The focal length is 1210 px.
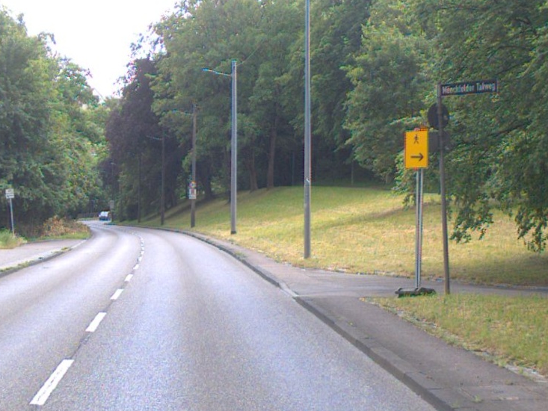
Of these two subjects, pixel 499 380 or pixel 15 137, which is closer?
pixel 499 380

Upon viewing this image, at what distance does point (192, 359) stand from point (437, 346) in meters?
2.69

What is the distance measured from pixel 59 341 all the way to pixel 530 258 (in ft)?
53.9

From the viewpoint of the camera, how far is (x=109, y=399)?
10.2m

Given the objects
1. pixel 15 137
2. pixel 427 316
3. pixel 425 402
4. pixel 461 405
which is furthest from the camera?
pixel 15 137

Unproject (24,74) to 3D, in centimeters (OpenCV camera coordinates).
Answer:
(-1600, -802, 7673)

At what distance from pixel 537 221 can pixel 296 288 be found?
7.90 meters

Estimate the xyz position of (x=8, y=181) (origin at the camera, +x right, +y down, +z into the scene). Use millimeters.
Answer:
(-15698, -1361, 70729)

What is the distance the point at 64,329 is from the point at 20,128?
5683 cm

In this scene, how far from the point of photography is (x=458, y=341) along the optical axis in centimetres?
1354

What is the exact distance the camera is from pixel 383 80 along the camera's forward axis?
5741 cm

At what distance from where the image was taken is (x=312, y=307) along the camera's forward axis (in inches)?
765

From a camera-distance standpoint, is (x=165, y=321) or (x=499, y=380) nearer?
(x=499, y=380)

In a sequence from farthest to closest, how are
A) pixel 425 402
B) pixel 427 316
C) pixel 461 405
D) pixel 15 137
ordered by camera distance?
pixel 15 137 > pixel 427 316 > pixel 425 402 > pixel 461 405

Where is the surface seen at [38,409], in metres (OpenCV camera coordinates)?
(-1.90, 1.56, 9.63)

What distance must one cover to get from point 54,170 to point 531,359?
63360mm

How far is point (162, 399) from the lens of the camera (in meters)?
10.3

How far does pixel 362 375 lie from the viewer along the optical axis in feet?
38.3

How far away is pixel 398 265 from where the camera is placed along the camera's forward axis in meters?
29.5

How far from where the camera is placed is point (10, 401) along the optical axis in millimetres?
9953

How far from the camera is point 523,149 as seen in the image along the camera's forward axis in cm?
2759

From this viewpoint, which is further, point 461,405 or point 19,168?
point 19,168

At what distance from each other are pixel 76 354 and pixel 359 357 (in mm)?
3130
